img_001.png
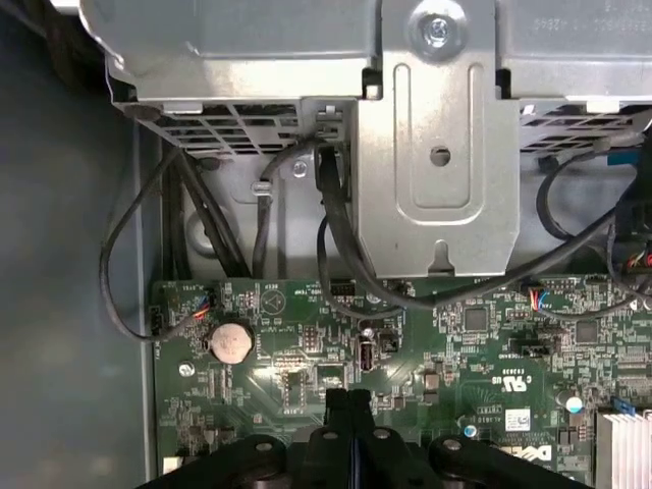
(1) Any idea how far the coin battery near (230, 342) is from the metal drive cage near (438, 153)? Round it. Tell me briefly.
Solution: Close to 13 centimetres.
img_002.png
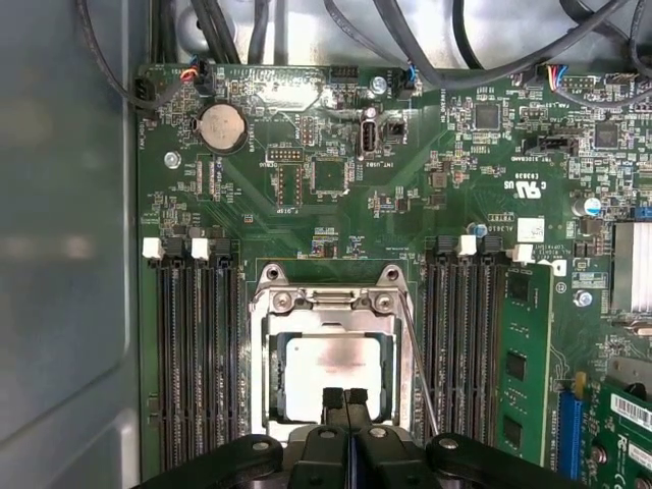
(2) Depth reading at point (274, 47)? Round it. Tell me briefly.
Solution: About 20 centimetres from the camera.
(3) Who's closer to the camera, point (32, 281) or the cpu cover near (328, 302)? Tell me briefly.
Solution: point (32, 281)
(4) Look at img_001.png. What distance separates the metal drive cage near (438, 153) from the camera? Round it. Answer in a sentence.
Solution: I'd estimate 12 centimetres.
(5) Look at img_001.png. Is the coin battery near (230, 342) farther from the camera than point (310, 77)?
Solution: yes
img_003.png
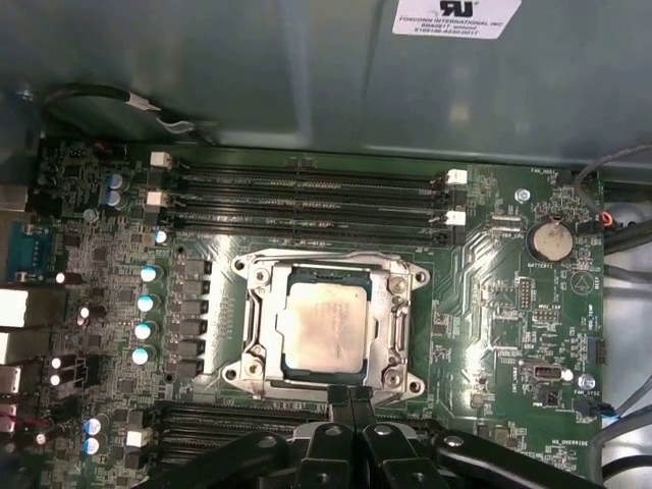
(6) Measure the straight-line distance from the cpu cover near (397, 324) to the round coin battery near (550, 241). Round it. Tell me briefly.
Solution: Close to 9 centimetres.
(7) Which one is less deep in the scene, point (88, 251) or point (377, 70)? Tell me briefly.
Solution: Should be point (377, 70).
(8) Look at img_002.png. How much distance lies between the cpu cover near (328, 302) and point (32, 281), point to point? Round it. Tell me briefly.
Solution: Just about 11 centimetres.
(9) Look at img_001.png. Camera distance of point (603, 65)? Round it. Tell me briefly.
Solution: Estimated at 12 centimetres.
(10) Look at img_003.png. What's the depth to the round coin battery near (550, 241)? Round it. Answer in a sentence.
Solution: I'd estimate 20 centimetres.
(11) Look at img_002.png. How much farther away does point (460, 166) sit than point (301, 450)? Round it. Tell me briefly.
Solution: Approximately 8 centimetres.
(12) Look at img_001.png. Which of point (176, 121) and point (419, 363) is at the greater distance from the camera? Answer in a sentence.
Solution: I think point (419, 363).
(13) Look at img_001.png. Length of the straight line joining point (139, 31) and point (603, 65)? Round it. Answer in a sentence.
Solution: That's roughly 14 centimetres.
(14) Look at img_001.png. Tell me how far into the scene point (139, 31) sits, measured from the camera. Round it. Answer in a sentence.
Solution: It's about 12 centimetres away.
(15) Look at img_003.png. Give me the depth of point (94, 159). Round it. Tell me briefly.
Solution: Roughly 22 centimetres.
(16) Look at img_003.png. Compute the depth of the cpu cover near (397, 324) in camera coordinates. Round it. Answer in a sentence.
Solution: I'd estimate 20 centimetres.
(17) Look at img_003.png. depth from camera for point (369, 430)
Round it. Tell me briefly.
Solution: Somewhere near 12 centimetres.
